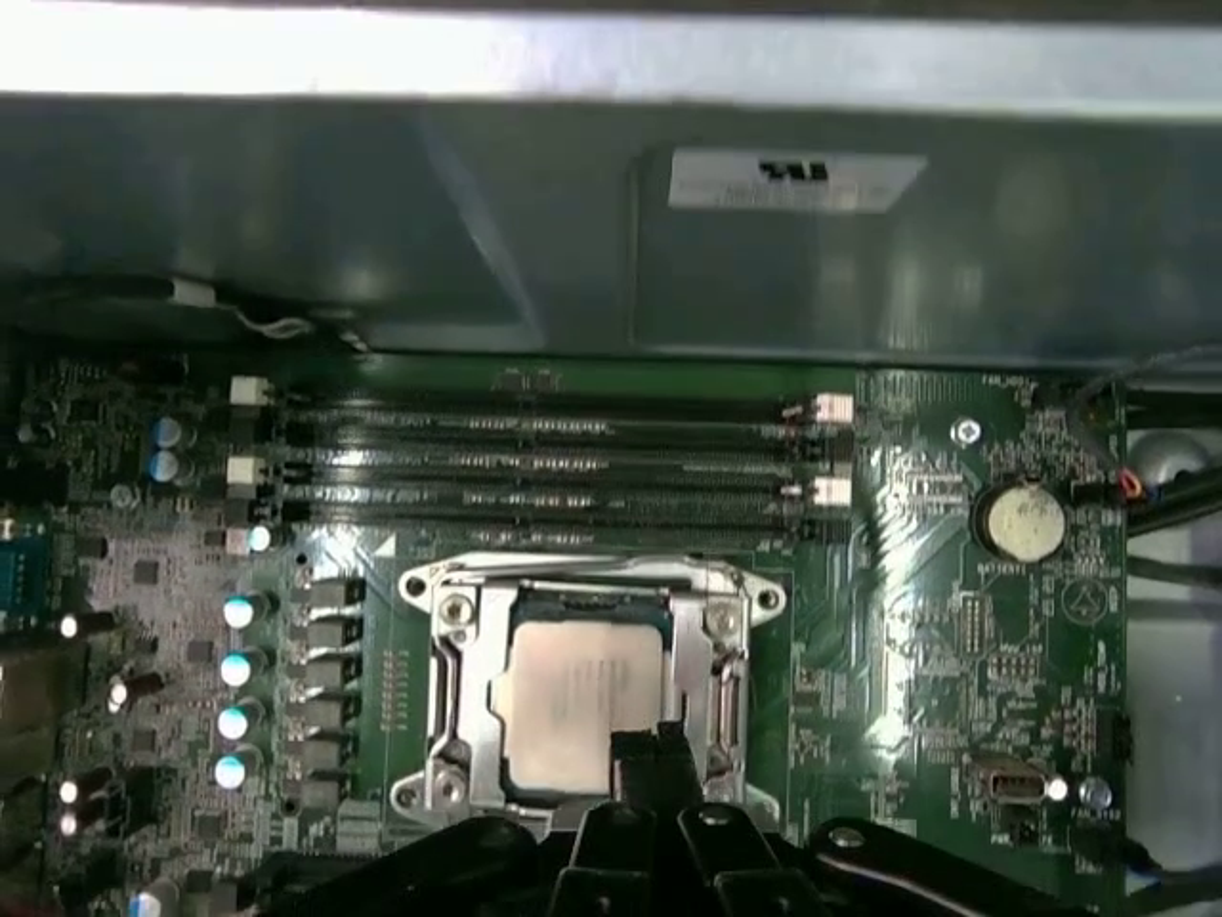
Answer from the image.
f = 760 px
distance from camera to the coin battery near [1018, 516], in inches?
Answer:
That's 7.7 inches.
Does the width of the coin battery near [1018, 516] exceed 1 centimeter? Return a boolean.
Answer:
true
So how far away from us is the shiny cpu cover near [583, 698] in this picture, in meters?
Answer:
Estimated at 0.194 meters.
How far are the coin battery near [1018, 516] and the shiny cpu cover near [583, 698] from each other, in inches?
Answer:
Looks like 4.8 inches.
